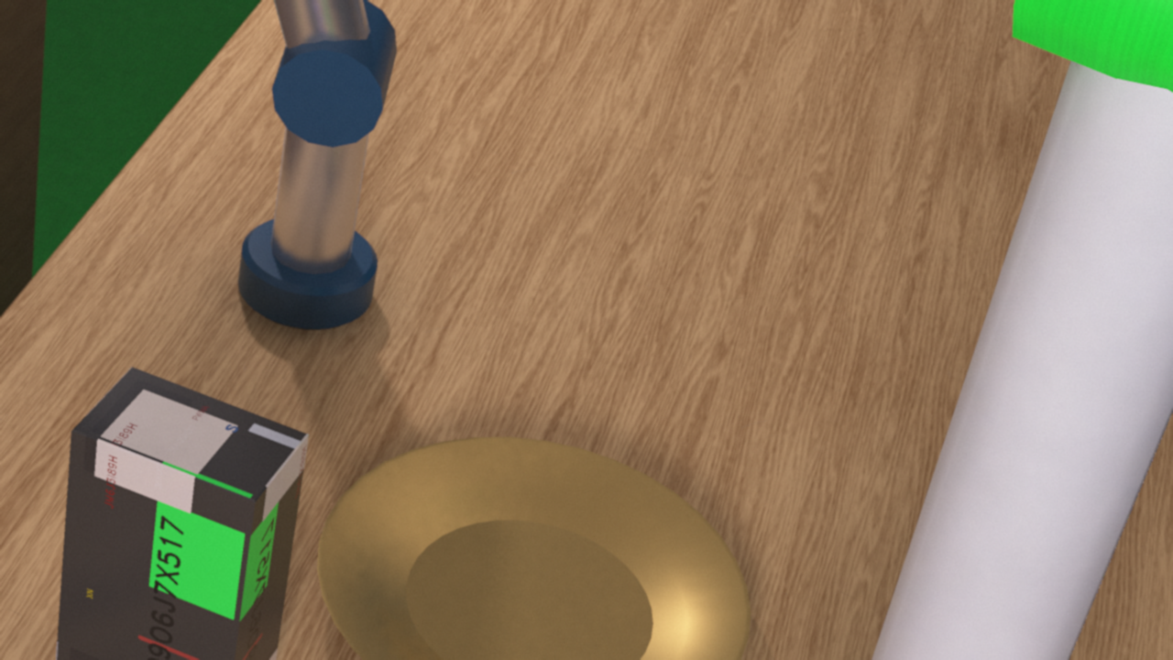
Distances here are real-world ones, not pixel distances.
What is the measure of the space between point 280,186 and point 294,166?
26 millimetres

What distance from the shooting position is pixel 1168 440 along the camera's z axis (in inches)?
62.87

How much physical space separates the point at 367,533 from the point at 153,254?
1.030 ft

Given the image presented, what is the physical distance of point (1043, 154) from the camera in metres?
0.811

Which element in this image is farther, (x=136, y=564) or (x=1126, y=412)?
(x=136, y=564)

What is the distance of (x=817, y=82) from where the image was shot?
1916 mm

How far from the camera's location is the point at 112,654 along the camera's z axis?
3.979ft

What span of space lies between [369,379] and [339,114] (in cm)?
17.8

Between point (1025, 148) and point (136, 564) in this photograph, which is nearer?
point (136, 564)

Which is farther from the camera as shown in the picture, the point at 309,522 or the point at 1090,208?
the point at 309,522

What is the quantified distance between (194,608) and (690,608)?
0.317m

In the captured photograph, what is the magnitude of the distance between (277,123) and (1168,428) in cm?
68.3

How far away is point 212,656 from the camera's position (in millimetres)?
1187

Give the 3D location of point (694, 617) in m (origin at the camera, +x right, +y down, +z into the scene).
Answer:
(0.063, 0.168, 1.345)

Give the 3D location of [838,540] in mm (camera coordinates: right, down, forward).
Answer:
(158, 132, 1444)

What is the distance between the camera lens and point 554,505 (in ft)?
4.619

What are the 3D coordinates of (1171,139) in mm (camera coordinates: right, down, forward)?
(192, -62, 754)

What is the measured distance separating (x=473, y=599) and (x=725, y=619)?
0.147 m

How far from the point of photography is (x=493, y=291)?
159.1 cm

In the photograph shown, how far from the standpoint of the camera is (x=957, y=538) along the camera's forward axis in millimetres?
897

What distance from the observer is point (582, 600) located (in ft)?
4.430

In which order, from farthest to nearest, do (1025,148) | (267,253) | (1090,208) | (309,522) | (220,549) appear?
(1025,148) → (267,253) → (309,522) → (220,549) → (1090,208)

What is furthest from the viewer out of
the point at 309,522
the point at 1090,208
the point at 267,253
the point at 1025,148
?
the point at 1025,148
